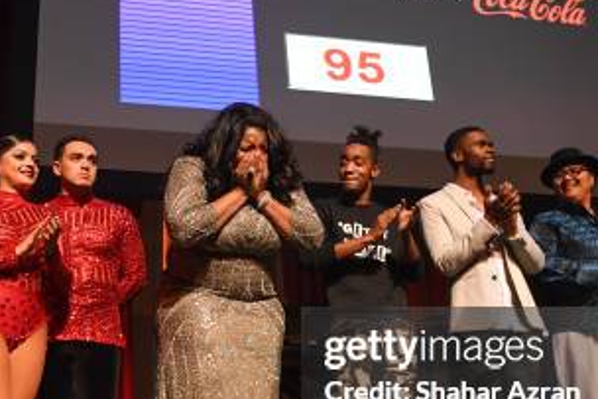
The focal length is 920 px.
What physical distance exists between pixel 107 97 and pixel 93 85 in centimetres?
9

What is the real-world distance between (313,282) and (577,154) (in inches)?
142

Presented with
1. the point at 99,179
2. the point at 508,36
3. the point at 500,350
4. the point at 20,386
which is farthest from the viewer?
the point at 508,36

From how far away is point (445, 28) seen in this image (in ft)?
17.0

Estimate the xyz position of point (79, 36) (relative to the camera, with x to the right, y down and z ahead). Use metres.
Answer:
(-1.07, -0.80, 4.42)

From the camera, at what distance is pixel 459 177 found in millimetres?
3653

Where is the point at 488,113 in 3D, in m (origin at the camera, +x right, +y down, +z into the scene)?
(0.99, -0.45, 5.03)

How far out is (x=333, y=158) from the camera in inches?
183

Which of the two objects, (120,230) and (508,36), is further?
(508,36)

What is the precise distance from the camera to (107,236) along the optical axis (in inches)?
124

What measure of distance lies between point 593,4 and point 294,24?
191 cm

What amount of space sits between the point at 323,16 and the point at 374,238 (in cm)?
210

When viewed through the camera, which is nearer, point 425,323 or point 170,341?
point 170,341

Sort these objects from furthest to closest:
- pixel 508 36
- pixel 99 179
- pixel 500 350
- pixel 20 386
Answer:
pixel 508 36, pixel 99 179, pixel 500 350, pixel 20 386

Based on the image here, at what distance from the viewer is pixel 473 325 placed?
11.0 ft

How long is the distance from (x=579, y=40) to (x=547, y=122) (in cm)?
65

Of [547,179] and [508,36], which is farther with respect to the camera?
[508,36]

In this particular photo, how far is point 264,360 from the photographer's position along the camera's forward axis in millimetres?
2914

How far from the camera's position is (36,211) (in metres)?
2.97

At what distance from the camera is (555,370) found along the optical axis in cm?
349

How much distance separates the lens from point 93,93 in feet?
14.2

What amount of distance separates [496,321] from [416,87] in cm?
193

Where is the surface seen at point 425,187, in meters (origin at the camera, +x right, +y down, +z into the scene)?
(0.64, -0.06, 4.83)
